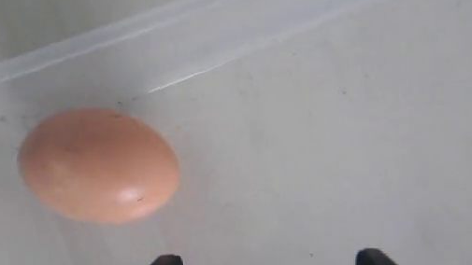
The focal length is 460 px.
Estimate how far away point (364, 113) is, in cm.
22.1
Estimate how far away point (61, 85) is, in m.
0.20
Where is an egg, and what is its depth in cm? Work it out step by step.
Position in the image: (99, 164)
Edge pixels: (19, 166), (178, 166)
Size in the image = 178 - 19 = 159 px
Physical size ≈ 5.6 cm
Distance from the camera = focal length * physical size / size in the image = 460 * 5.6 / 159 = 16.2 cm
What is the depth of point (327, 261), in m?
0.21
